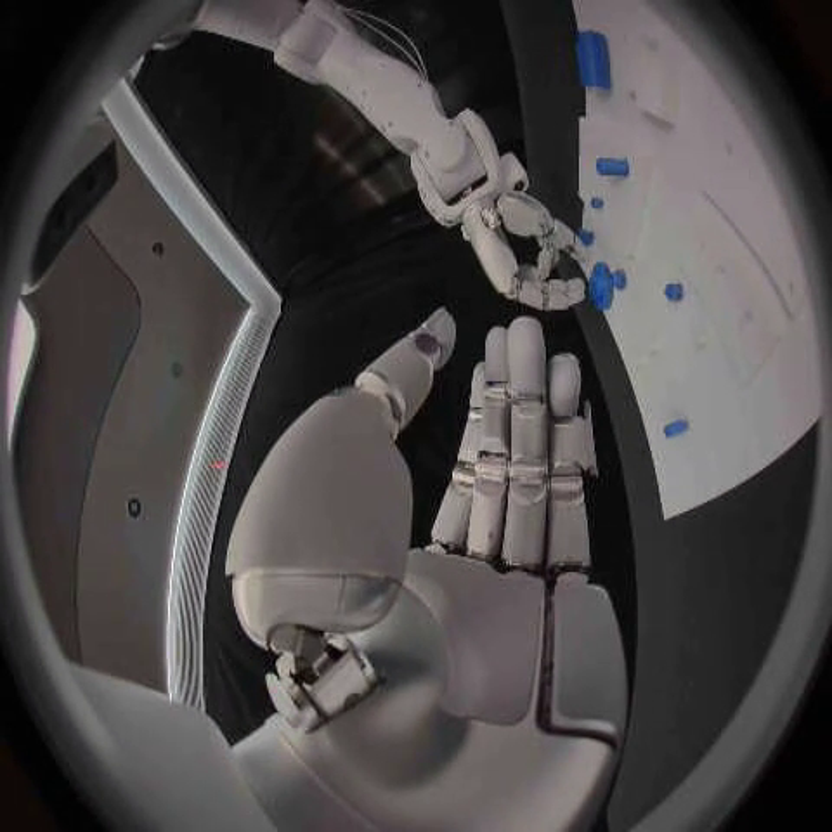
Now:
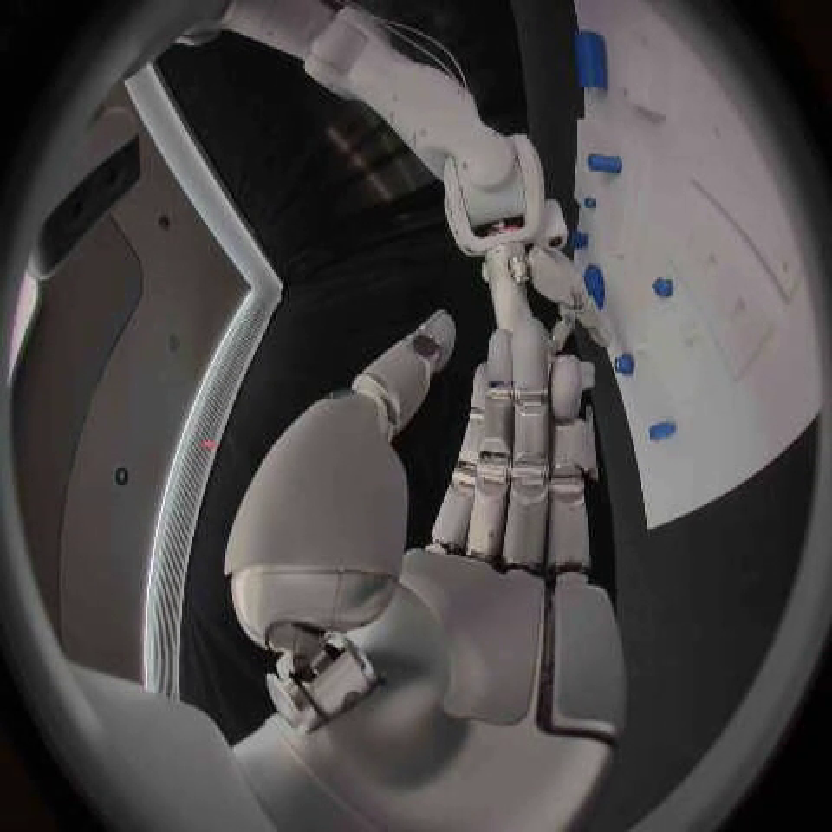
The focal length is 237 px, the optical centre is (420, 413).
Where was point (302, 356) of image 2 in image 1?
[305, 369]
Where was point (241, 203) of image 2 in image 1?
[234, 222]
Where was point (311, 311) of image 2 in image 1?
[311, 323]
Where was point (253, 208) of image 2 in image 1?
[247, 226]
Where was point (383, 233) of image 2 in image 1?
[379, 237]
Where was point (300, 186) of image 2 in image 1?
[292, 199]
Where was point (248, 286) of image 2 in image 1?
[247, 304]
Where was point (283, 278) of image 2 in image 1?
[281, 292]
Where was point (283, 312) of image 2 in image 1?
[283, 327]
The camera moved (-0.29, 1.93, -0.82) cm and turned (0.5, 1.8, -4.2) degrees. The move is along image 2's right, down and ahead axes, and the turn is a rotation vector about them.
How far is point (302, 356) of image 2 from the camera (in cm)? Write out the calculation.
Same point in image 1: (305, 369)
Lens distortion: too large to triangulate
Depth ≈ 102.8 cm
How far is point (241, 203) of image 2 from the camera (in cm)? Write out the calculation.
Same point in image 1: (234, 222)
Lens distortion: too large to triangulate
Depth ≈ 111.6 cm
